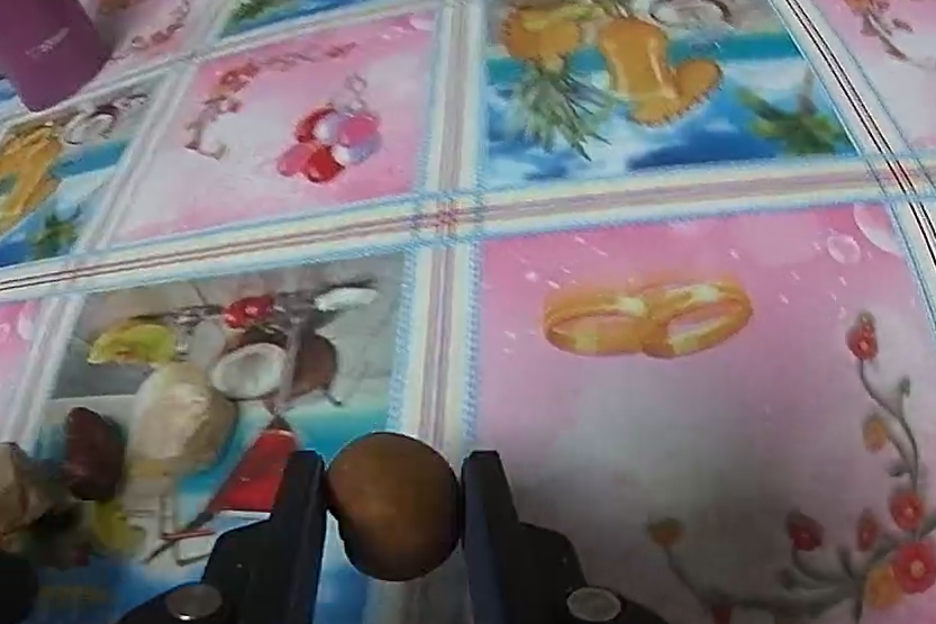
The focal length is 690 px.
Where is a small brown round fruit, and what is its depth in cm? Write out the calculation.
Position in the image: (392, 490)
Edge pixels: (371, 433), (422, 575)
Apparent size = √((422 − 371)² + (575 − 433)²) = 151 px
Real size ≈ 2.6 cm
Distance = focal length × real size / apparent size = 690 × 2.6 / 151 = 11.9 cm
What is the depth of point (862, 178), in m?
0.172
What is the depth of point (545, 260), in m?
0.189
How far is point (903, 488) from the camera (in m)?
0.120
